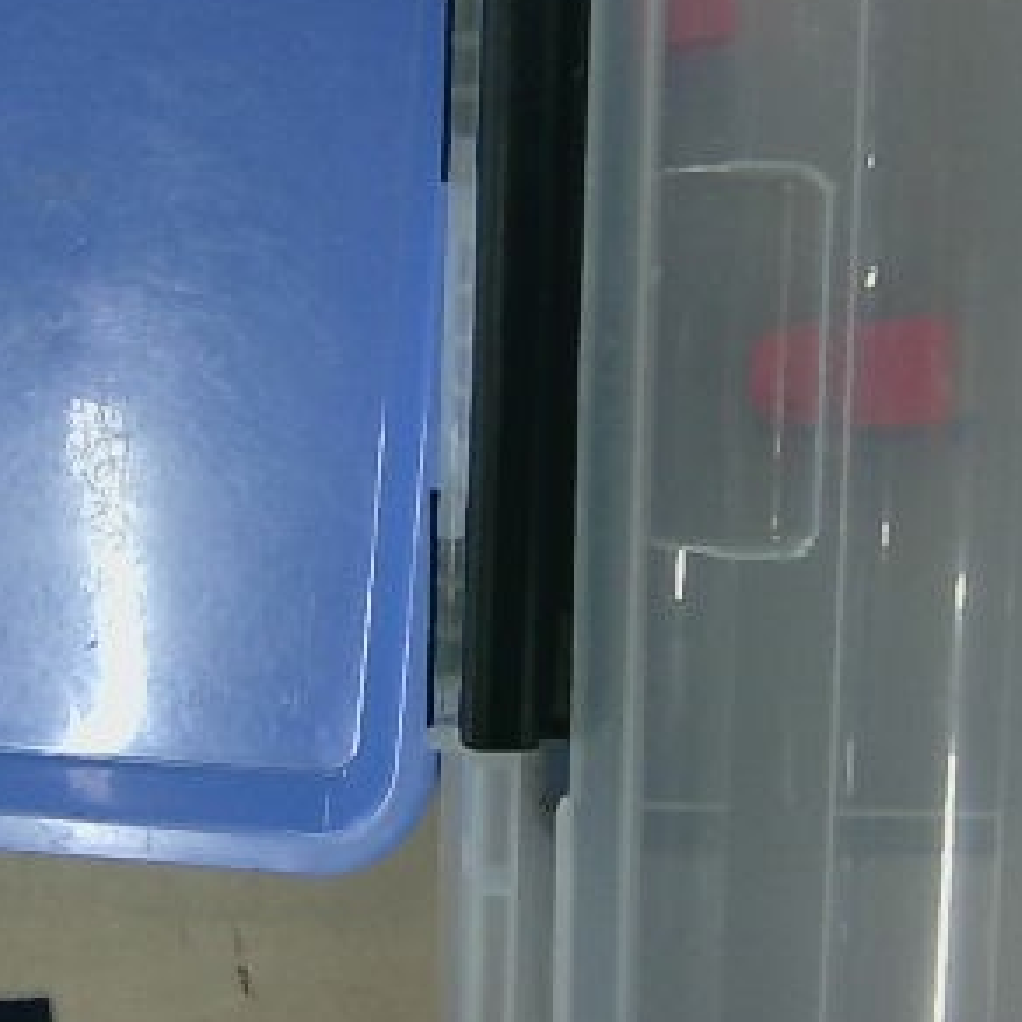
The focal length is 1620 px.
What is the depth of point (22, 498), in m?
0.518
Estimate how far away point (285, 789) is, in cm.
52.3
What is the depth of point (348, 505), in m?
0.518
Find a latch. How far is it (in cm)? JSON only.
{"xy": [516, 316], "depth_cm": 34.0}
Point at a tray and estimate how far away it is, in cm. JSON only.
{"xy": [12, 288], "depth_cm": 51.3}
